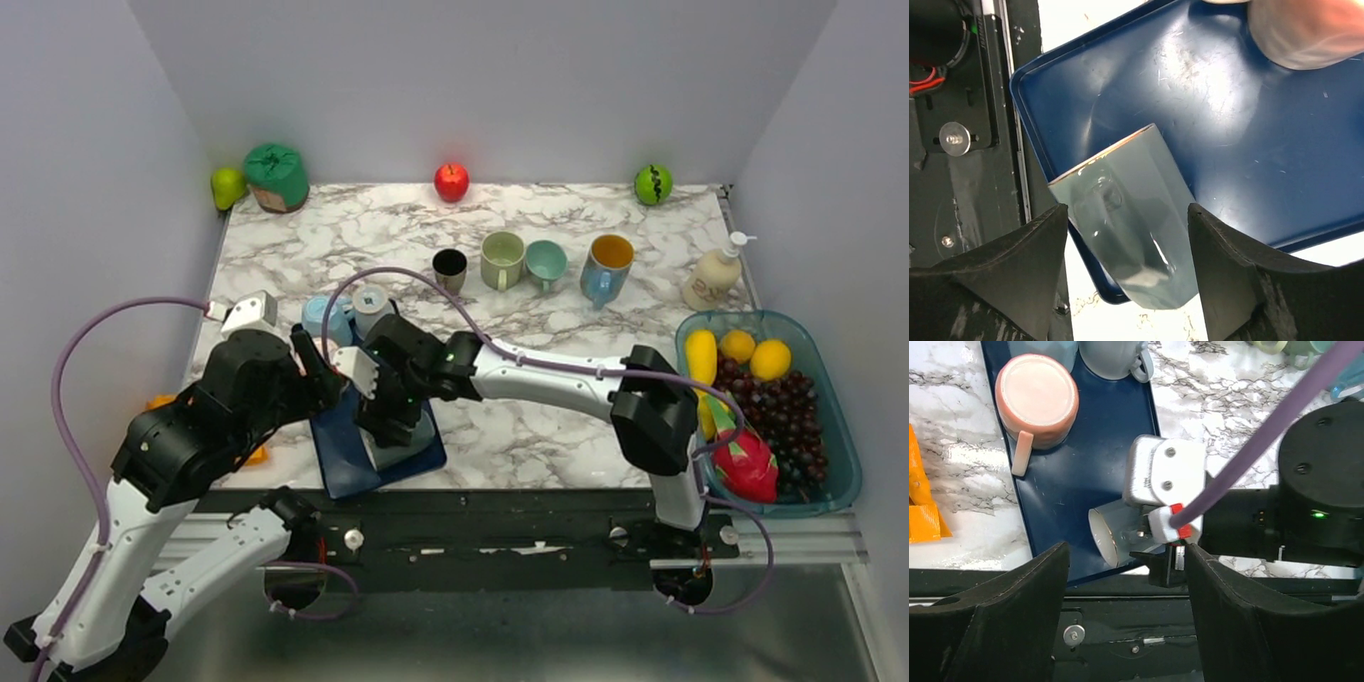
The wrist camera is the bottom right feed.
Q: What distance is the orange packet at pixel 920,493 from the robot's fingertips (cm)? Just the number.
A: 27.4
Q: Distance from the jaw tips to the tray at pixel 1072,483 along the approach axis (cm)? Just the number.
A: 19.9
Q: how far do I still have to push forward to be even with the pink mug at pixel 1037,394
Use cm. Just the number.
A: 19.5
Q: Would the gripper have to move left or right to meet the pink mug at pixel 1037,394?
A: left
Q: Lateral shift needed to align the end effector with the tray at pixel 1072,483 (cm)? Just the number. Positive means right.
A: -8.4
